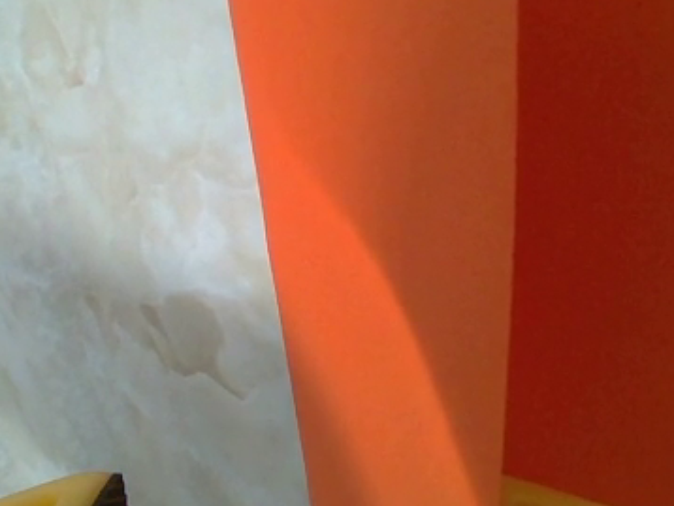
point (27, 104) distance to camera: 0.224 m.
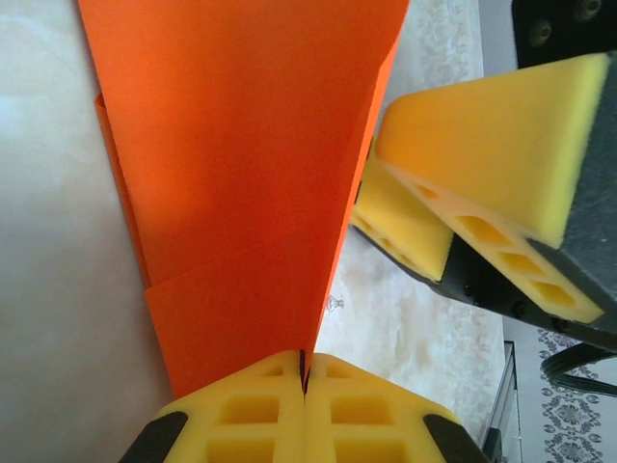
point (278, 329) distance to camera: 0.094 m.
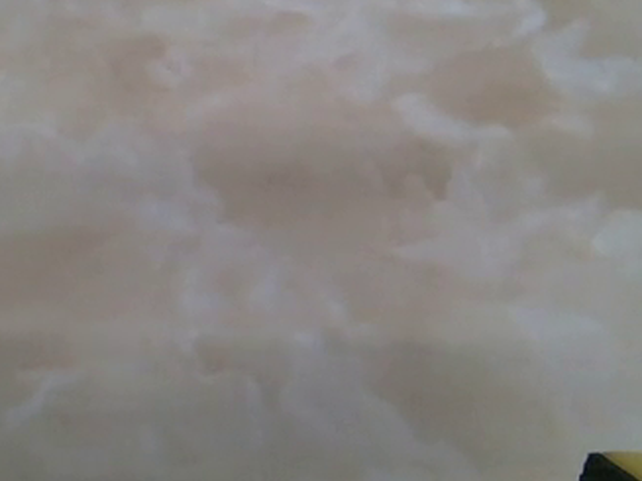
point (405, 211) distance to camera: 0.212 m.
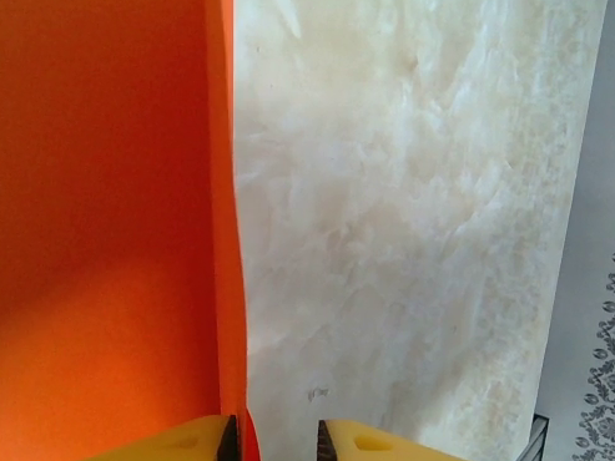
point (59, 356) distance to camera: 0.117 m.
